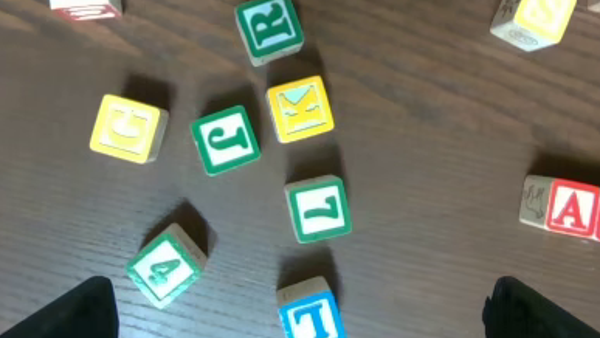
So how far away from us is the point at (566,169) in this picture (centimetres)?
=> The point at (566,169) sits about 31.4 cm away.
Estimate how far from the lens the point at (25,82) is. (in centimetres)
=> That's 28.2 cm.
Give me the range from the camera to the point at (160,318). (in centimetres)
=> About 29.6 cm.
